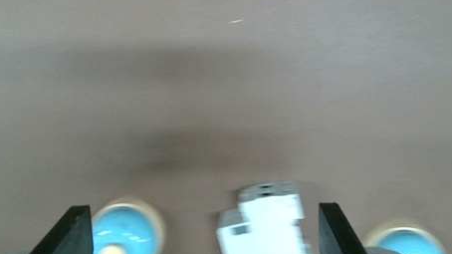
jaw alignment to the white circuit breaker seen at (260, 237) (inches) = 1 to the right, 3 down
forward distance from fingertips along the tool axis to the white circuit breaker seen at (260, 237) (inches) = 5
